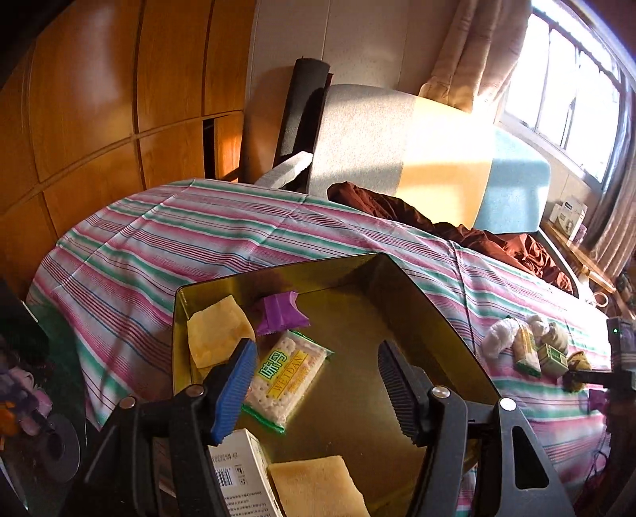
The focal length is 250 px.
Is the gap between the camera and the surface at (243, 321) smaller than 100 millimeters?
Answer:
no
What's the camera's distance to the surface at (340, 292) (millimeters)? Digits only.
Answer:
329
If you measured straight from the surface at (243, 321) to the surface at (340, 292) with a ruler, what would you get (millimeters)? Digits only.
Answer:
141
Please identify which of the surface at (374, 306) and the surface at (334, 362) is nearest the camera.
Answer:
surface at (334, 362)
What distance is the surface at (211, 123) from the camera at (millimeters)? Digits only.
Answer:
878
Which lies at a shorter distance from the camera: the surface at (272, 275) or the surface at (350, 147)?
Answer:
surface at (272, 275)
I need the actual distance from the surface at (211, 123) to the surface at (334, 362), not the on-screen one. [millimeters] Digits only.
Answer:
1128
